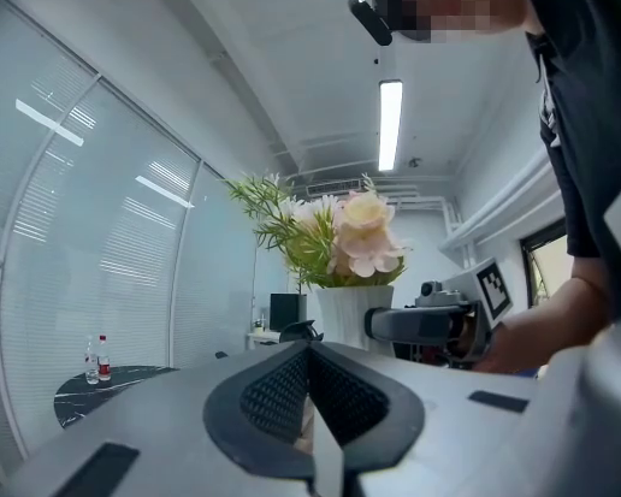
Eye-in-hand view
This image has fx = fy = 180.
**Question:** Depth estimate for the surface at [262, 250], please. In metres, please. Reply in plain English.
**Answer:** Approximately 2.50 m.

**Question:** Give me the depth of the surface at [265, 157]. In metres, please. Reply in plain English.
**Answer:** Estimated at 2.65 m.

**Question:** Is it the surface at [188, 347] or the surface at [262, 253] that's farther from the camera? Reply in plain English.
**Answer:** I'd go with the surface at [262, 253].

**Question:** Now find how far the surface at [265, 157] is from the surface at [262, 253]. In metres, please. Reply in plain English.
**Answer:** Looks like 1.52 m.

